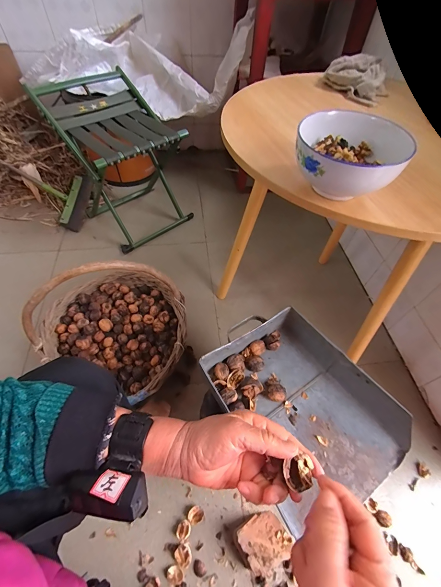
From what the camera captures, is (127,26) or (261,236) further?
(127,26)

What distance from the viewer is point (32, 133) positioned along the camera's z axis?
142.8 centimetres

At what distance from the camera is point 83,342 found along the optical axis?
29.71 inches

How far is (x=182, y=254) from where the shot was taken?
115.3 cm

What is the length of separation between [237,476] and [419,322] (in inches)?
31.20

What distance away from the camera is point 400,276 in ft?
1.827

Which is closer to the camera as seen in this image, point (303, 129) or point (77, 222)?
point (303, 129)

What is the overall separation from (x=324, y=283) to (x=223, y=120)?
78.1 cm

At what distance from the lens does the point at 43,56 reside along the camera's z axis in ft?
4.083

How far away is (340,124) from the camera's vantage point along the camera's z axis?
0.377 meters

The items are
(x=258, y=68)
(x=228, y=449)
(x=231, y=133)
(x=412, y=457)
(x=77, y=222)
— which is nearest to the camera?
(x=228, y=449)

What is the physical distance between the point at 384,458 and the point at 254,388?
0.252 metres

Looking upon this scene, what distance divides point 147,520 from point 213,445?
0.579 m

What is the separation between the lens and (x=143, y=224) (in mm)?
1237

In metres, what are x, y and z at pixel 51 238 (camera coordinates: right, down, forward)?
(-0.738, -0.239, 1.200)

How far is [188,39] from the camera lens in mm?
1356

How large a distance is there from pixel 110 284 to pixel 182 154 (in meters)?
1.130

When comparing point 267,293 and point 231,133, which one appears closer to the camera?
point 231,133

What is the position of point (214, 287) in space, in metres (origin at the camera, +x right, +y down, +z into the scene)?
(-0.023, -0.025, 1.058)

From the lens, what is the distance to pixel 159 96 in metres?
1.201

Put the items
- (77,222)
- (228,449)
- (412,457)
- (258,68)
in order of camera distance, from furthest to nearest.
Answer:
(77,222)
(258,68)
(412,457)
(228,449)

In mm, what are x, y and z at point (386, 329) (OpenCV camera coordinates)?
(584, 126, 970)

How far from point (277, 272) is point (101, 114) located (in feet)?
2.967
